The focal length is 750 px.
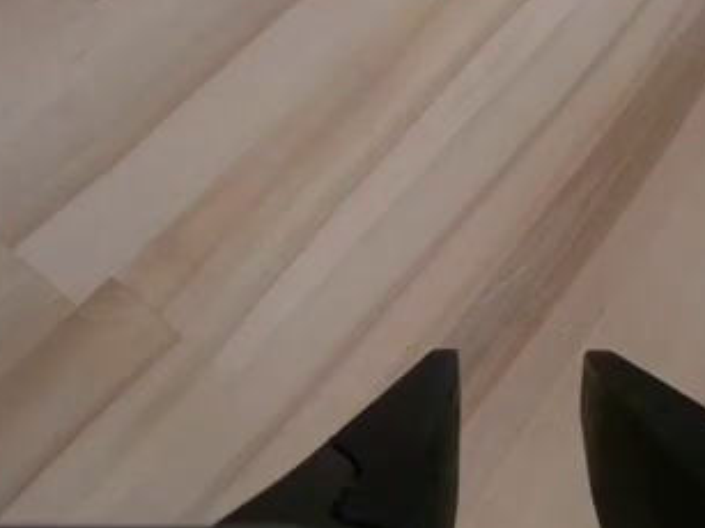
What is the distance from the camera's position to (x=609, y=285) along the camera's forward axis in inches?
11.58

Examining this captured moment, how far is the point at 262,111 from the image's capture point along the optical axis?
0.250 meters

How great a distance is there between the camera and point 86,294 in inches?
8.83

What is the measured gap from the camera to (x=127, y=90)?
0.236 m

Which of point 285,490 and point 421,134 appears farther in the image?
point 421,134

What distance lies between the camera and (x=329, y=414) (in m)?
0.245

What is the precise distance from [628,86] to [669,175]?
0.144ft

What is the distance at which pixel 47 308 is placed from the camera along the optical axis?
0.220 meters

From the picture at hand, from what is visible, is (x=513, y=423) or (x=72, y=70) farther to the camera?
(x=513, y=423)

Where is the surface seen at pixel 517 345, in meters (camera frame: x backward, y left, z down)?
(-0.275, -0.063, 0.031)

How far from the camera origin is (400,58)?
0.271 m

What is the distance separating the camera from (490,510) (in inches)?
10.31

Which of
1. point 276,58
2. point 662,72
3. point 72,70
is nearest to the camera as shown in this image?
point 72,70

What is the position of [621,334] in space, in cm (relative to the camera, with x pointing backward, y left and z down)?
(-29.3, -11.1, 2.9)

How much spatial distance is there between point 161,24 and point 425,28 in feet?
0.307

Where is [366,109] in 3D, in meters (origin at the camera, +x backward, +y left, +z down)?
(-0.264, -0.006, -0.054)

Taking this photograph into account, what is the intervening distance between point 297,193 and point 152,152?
46 mm

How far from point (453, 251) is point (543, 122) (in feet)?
0.226

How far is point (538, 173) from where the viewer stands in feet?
0.943

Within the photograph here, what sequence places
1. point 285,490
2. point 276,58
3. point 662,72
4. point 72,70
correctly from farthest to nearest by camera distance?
point 662,72 → point 276,58 → point 72,70 → point 285,490

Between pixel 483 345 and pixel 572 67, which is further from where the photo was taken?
pixel 572 67

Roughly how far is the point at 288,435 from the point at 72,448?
0.061m

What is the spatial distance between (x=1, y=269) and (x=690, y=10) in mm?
304
